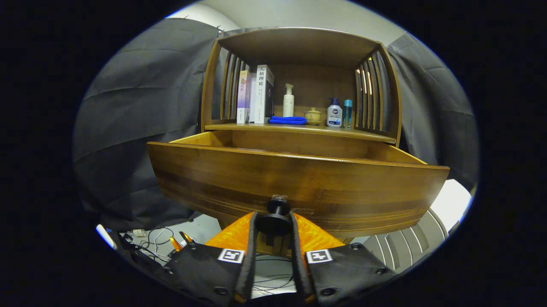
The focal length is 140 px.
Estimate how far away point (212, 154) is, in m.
0.149
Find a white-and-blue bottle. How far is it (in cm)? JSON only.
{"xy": [334, 114], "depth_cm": 50.9}
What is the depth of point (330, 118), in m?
0.521
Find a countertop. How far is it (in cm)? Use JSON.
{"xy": [367, 134], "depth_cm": 30.2}
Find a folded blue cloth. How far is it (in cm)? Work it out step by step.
Location: (287, 120)
Edges: (269, 120), (307, 121)
Apparent size = sqrt((307 - 269)^2 + (121 - 120)^2) = 38 px
Actual size: about 13.9 cm
Depth = focal length * actual size / apparent size = 140 * 13.9 / 38 = 51.2 cm
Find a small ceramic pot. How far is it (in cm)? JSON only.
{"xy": [313, 115], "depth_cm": 52.8}
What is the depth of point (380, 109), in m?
0.334
